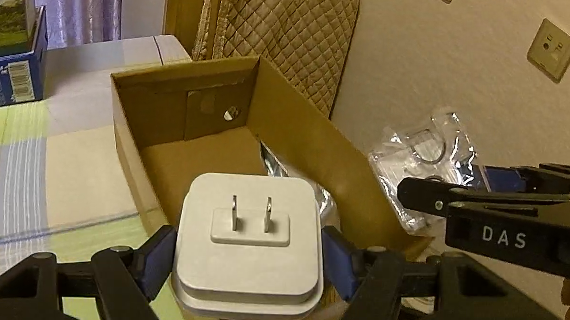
Planning a pinch grasp on the white charger: how wide is it?
Answer:
Maybe 2.1 inches.
What's the camera depth reading for the white charger?
Answer:
Looks like 4.9 inches.
Please tell me the depth of the open cardboard box as seen from the camera.
Answer:
That's 17.5 inches.
